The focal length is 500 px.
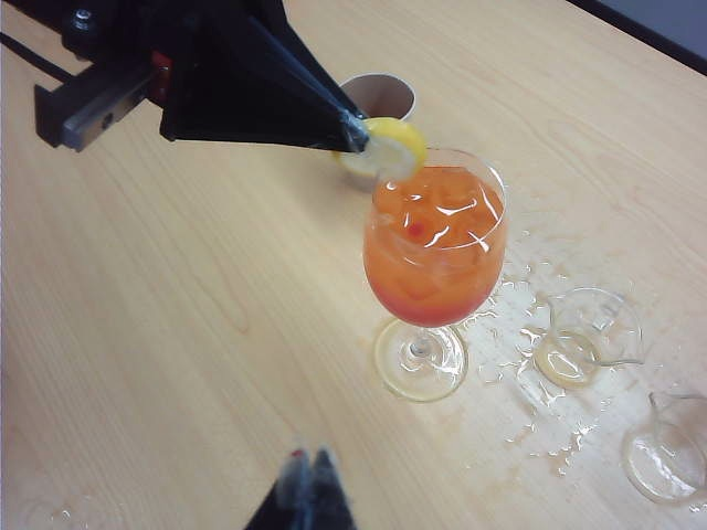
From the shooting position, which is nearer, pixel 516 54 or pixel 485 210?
pixel 485 210

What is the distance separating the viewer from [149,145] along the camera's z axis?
1.823 ft

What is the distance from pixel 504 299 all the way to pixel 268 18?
12.10 inches

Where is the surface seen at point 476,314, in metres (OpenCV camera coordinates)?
(0.099, 0.043, 0.426)

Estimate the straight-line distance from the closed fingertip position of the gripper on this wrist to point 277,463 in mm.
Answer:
300

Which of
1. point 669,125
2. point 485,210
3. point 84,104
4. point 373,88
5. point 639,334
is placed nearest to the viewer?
point 84,104

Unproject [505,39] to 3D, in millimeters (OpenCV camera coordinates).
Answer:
(180, -278, 625)

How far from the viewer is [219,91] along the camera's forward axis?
21.0cm

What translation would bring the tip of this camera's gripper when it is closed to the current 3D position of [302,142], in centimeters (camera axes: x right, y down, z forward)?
(-1.6, -9.0, 12.4)

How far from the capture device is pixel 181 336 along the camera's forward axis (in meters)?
0.43

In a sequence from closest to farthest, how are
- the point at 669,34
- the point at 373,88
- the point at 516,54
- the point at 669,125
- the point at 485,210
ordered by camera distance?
1. the point at 485,210
2. the point at 373,88
3. the point at 669,125
4. the point at 516,54
5. the point at 669,34

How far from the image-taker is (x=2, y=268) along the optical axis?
476 mm

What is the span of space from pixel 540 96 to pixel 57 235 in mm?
528

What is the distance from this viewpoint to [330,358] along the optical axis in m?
0.41

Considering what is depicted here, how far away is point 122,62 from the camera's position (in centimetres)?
17.9

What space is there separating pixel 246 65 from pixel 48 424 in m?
0.35

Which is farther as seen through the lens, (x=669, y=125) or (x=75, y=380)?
(x=669, y=125)

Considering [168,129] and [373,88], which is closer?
[168,129]

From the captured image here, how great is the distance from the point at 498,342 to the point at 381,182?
0.22 meters

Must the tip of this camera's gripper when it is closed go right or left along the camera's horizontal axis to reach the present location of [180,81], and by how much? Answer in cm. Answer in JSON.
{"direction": "left", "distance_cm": 5.8}

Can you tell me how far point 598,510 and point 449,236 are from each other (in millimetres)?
236

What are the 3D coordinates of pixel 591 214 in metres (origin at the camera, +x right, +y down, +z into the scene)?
(0.218, -0.046, 0.475)

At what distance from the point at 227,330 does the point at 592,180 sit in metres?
0.38

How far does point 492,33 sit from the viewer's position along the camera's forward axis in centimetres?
63.2

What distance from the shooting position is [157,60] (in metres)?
0.18

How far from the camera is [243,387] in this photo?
1.319 feet

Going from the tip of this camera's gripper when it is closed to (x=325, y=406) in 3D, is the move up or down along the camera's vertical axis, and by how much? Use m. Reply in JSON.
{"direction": "down", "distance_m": 0.074}
